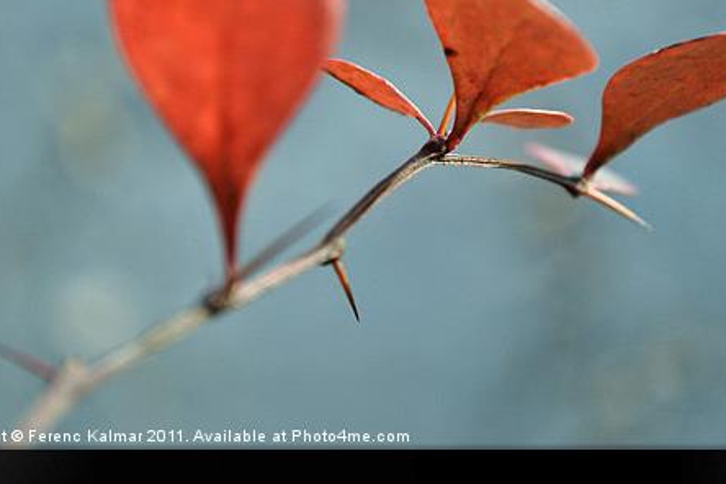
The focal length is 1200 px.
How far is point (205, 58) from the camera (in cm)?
7.9
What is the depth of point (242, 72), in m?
0.08
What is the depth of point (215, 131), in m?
0.08
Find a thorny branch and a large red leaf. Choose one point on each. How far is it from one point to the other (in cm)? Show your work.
Thorny branch: pixel (244, 288), depth: about 8.6 cm
Large red leaf: pixel (226, 13), depth: about 7.7 cm
Difference in the image plane: about 1.9 cm
Depth difference = 8.6 - 7.7 = 0.9 cm
Total distance = sqrt(difference in the image plane^2 + depth difference^2) = sqrt(1.9^2 + 0.9^2) = 2.1 cm
